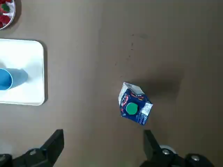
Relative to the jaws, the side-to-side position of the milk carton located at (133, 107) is 0.070 meters right.
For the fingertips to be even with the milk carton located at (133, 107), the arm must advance 0.224 meters.
